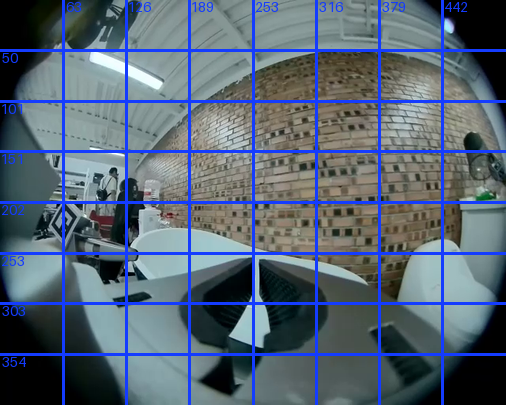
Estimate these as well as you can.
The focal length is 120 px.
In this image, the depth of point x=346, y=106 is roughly 59.0 cm.
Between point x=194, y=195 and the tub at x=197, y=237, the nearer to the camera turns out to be the tub at x=197, y=237.
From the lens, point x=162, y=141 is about 237.2 cm away.
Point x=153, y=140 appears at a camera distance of 301.4 cm.
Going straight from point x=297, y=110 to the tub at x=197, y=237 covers 138.0 cm.
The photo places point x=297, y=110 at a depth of 77.3 cm.
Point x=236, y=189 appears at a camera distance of 100.8 cm.
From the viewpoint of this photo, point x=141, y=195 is 193.2 cm away.
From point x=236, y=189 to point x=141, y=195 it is 234.3 cm.
